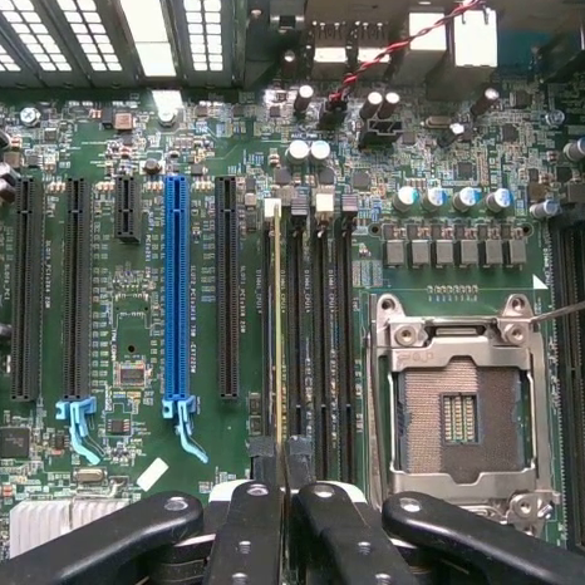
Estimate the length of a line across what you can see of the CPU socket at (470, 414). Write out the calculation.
Physical size ≈ 7.4 cm
Edges: (375, 414), (549, 414)
Size in the image = 549 - 375 = 174 px
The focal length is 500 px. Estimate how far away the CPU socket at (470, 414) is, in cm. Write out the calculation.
Depth = focal length * physical size / size in the image = 500 * 7.4 / 174 = 21.3 cm
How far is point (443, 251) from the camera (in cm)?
20.6
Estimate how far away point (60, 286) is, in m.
0.21
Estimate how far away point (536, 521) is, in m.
0.20
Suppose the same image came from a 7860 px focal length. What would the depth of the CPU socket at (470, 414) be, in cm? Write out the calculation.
Depth = focal length * physical size / size in the image = 7860 * 7.4 / 174 = 334.3 cm
